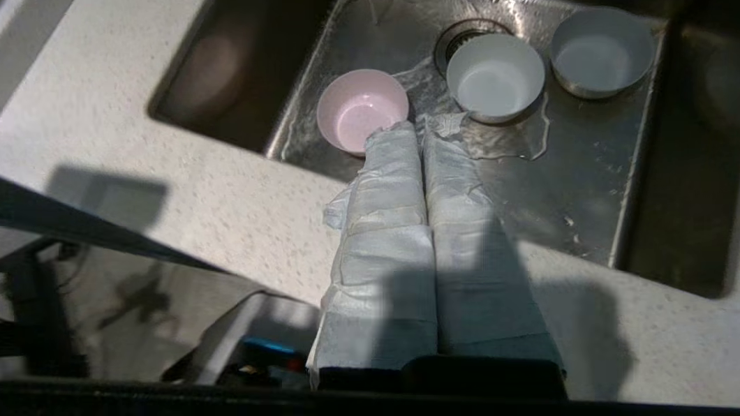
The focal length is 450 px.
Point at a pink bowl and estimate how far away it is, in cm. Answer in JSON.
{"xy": [362, 109], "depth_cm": 63.6}
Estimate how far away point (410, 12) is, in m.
0.68
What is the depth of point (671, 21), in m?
0.58
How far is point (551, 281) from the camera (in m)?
0.31
